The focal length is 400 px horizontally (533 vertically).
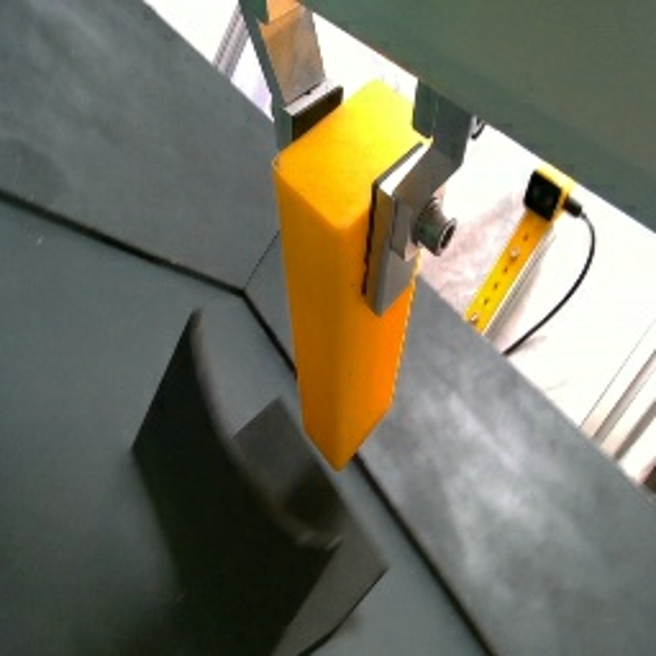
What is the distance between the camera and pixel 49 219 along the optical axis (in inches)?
13.54

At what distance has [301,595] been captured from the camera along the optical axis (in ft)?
0.51

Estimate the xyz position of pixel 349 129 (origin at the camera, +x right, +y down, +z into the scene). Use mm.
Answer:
(9, -49, 129)

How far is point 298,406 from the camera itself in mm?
410

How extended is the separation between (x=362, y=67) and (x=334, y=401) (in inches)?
28.66

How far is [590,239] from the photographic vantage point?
46.7 centimetres

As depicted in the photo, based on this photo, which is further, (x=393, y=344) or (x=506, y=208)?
(x=506, y=208)

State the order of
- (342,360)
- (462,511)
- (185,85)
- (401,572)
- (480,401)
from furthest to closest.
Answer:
(185,85) > (480,401) > (462,511) > (401,572) > (342,360)

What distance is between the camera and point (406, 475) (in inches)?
15.12

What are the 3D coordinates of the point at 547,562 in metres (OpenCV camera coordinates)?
(0.196, 0.150, 0.343)

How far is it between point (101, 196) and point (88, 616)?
0.31 metres

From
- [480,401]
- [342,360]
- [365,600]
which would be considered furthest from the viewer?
[480,401]

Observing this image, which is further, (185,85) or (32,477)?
(185,85)

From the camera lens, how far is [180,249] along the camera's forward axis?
0.44m

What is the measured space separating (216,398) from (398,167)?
5.05 inches

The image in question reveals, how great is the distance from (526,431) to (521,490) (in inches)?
2.06

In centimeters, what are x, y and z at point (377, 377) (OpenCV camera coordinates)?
(2.8, 1.7, 19.4)

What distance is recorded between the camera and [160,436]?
216 millimetres

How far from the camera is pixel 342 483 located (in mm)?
359

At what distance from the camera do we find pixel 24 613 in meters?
0.14

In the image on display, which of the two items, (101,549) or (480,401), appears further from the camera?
(480,401)

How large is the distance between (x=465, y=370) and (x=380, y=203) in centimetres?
37.2

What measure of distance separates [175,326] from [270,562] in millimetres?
238
